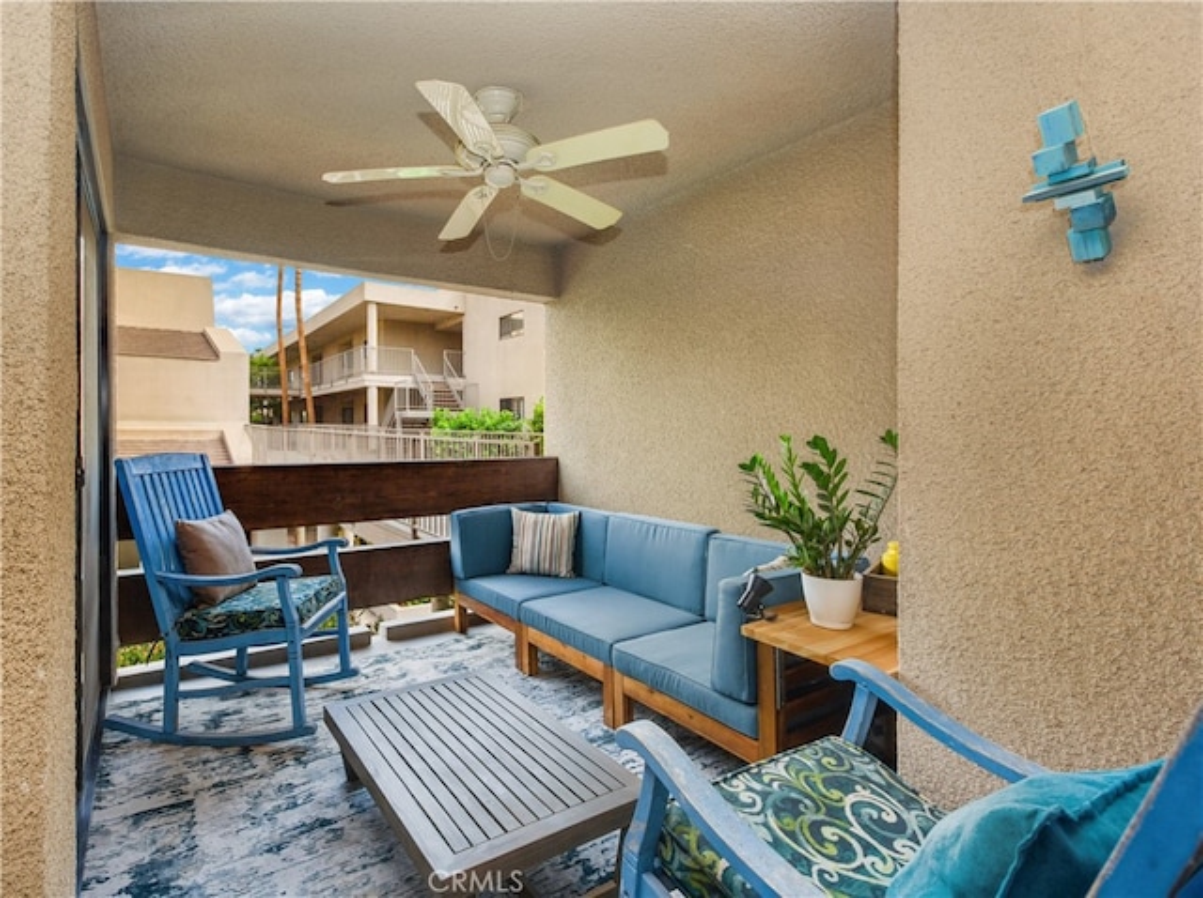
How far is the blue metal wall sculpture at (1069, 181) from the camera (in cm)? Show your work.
Endpoints: (1071, 100), (1094, 262)
Physical size ≈ 31.3 cm
Size in the image = √((1094 - 1071)² + (262 - 100)²) = 164 px
Focal length ≈ 620 px
Distance = focal length × physical size / size in the image = 620 × 31.3 / 164 = 118.3 cm
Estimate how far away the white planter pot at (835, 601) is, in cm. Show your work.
Endpoints: (803, 593), (862, 593)
Physical size ≈ 19.1 cm
Size in the image = 862 - 803 = 59 px
Distance = focal length × physical size / size in the image = 620 × 19.1 / 59 = 200.7 cm
